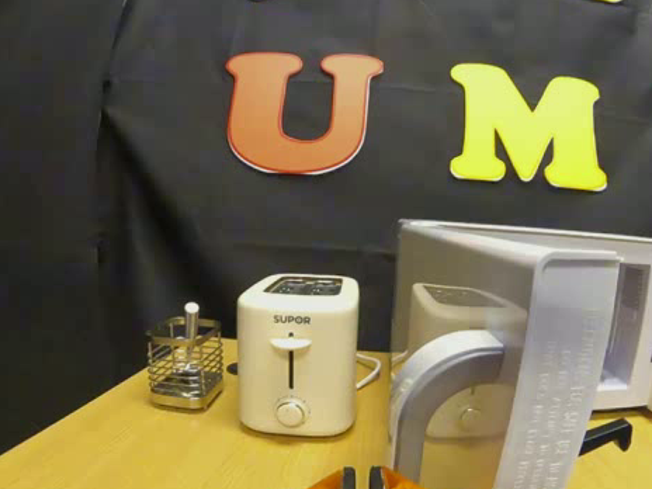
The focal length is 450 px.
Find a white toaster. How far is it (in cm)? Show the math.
Position in the image: (301, 307)
Endpoints: (238, 354), (355, 356)
Apparent size = √((355 − 238)² + (356 − 354)²) = 117 px
True size ≈ 11.3 cm
Distance = focal length × true size ÷ apparent size = 450 × 11.3 ÷ 117 = 43.5 cm
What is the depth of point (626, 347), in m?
0.48
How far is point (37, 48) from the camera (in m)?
0.53
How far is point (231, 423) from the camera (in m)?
0.45
